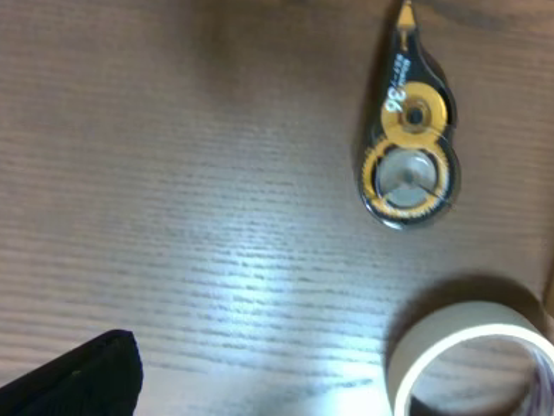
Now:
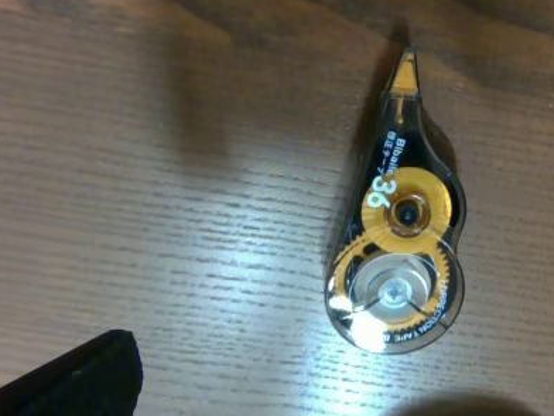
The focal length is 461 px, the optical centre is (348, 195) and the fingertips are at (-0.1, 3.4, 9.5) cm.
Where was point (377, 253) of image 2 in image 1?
[394, 151]
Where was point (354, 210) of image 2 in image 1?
[374, 118]
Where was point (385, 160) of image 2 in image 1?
[396, 75]
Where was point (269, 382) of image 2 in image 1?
[315, 271]
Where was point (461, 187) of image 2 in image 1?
[452, 96]
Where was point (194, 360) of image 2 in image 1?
[258, 254]
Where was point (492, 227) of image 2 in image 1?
[477, 132]
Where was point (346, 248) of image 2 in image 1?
[369, 149]
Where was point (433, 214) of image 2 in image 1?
[433, 116]
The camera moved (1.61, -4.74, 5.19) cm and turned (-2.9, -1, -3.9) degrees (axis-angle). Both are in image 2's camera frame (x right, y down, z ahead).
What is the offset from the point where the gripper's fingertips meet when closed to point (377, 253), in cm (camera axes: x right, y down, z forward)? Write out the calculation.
Same point in image 1: (394, 151)
Lens distortion: small
Corrected for the turn = (394, 151) rotated by (2.9, 1, 3.9) degrees = (406, 131)
Disparity in y = 131 − 253 = -122 px
Pixels from centre = 131 − 195 = -64 px
Depth = (focal length × move down − pixels from centre × move ahead) ÷ disparity = (461 × (-4.74) − (-64) × 5.19) ÷ (-122) = (-2185.14 − (-332.16)) ÷ (-122) = -1852.98 ÷ (-122) = 15.2 cm
Right of the camera = (x − centre x) × depth ÷ focal length = (377 − 348) × 15.2 ÷ 461 = 1.0 cm
Down from the camera = (y − centre y) × depth ÷ focal length = (253 − 195) × 15.2 ÷ 461 = 1.9 cm
Offset = (right, down, depth) − fingertips = (1.0, 1.9, 15.2) − (-0.1, 3.4, 9.5) = (1.1, -1.5, 5.7) cm
If I closed now, would that point be between the fingertips? no
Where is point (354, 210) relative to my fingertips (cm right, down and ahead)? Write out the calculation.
Same point in image 1: (374, 118)
Lens distortion: small
Corrected for the turn = (374, 118) rotated by (2.9, 1, 3.9) degrees = (388, 96)
Disparity in y = 96 − 210 = -114 px
Pixels from centre = 96 − 195 = -99 px
Depth = (focal length × move down − pixels from centre × move ahead) ÷ disparity = (461 × (-4.74) − (-99) × 5.19) ÷ (-114) = (-2185.14 − (-513.81)) ÷ (-114) = -1671.33 ÷ (-114) = 14.7 cm
Right of the camera = (x − centre x) × depth ÷ focal length = (354 − 348) × 14.7 ÷ 461 = 0.2 cm
Down from the camera = (y − centre y) × depth ÷ focal length = (210 − 195) × 14.7 ÷ 461 = 0.5 cm
Offset = (right, down, depth) − fingertips = (0.2, 0.5, 14.7) − (-0.1, 3.4, 9.5) = (0.3, -2.9, 5.2) cm
If I closed now, would that point be between the fingertips? no
